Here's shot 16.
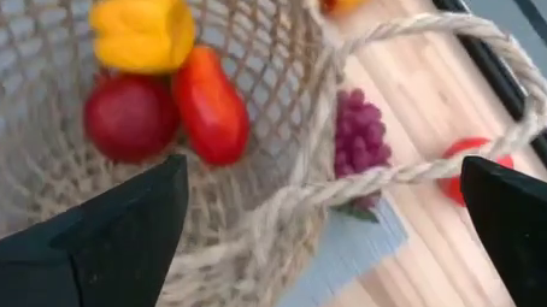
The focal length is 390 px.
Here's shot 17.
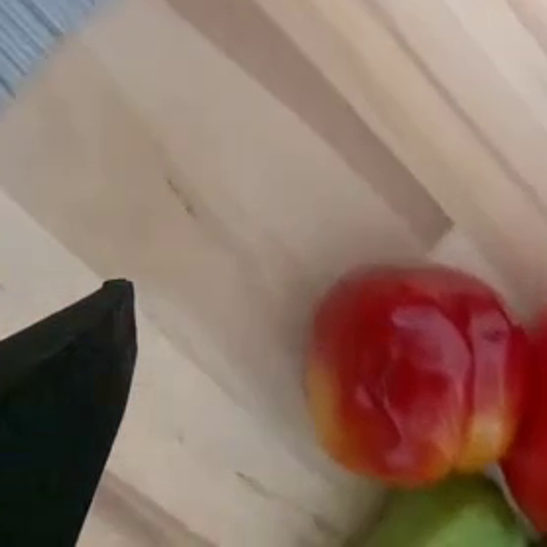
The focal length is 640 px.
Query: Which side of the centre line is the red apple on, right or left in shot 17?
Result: Right.
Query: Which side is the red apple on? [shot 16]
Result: Left.
